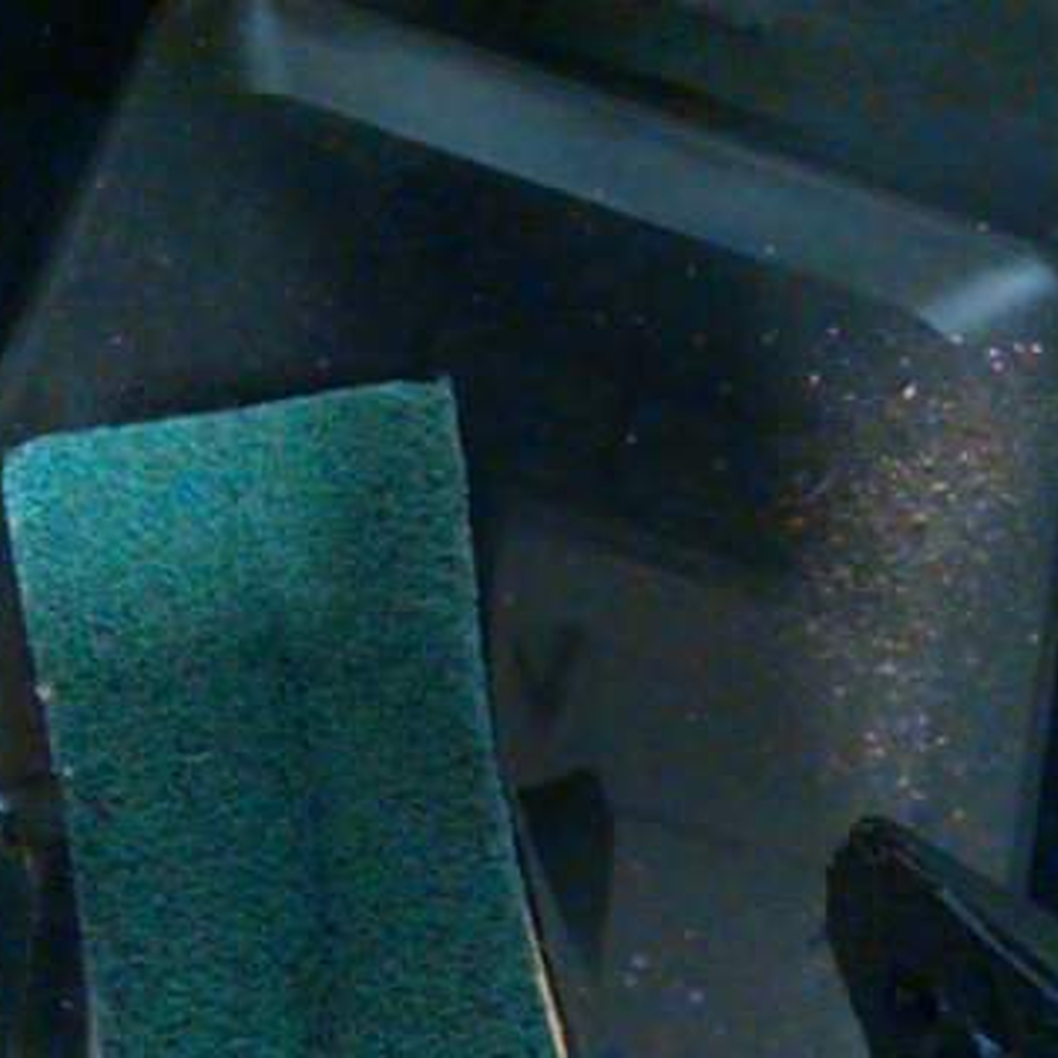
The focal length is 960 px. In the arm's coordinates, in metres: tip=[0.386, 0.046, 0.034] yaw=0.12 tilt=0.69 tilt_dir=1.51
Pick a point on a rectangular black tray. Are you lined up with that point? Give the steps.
Rectangular black tray: pixel (809, 442)
Going straight down, the gripper lands at: (394, 839)
Offset right in the picture ~ 0.069 m
Offset up in the picture ~ 0.061 m
Picture right, in the arm's axes = (cos(yaw), sin(yaw)) = (cos(0.12), sin(0.12)) = (0.993, 0.120)
Picture up, in the arm's axes = (-sin(yaw), cos(yaw)) = (-0.120, 0.993)
Move = offset right * picture right + offset up * picture up = 0.069 * (0.993, 0.120) + 0.061 * (-0.120, 0.993) = (0.061, 0.069) m
Target = tip + move = (0.386, 0.046) + (0.061, 0.069) = (0.447, 0.115) m
Length of the move = sqrt(0.061**2 + 0.069**2) = 0.092 m
Lined up (within 0.02 m)? 0.092 >= 0.02, so no
